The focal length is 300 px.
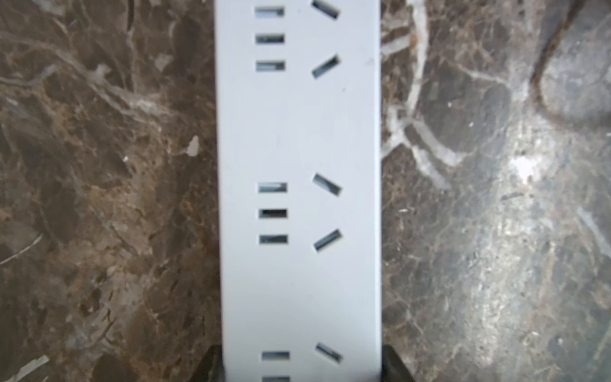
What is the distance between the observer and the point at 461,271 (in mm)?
112

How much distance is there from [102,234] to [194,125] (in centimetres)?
5.1

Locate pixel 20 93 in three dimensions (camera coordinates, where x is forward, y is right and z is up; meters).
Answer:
(0.107, -0.103, 0.033)

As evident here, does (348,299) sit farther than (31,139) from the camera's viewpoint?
No

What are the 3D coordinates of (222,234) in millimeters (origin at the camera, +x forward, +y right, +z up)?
(79, -22, -11)

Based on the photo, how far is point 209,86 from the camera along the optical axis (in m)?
0.108

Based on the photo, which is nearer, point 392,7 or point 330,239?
point 330,239

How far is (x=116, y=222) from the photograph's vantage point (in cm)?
11.0

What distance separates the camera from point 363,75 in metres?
0.079

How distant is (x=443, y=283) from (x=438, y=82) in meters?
0.068

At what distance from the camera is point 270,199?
0.259 ft

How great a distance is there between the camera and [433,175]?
11.0 centimetres

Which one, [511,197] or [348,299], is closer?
[348,299]

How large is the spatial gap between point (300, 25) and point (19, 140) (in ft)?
0.360

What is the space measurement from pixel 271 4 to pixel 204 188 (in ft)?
0.202

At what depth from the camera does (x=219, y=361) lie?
0.083m

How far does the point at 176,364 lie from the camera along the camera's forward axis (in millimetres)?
113

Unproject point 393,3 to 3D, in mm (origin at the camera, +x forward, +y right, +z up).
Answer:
(107, 31, 62)

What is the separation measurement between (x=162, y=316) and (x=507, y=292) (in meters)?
0.127

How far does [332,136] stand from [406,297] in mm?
67

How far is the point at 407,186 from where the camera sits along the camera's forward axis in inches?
4.33
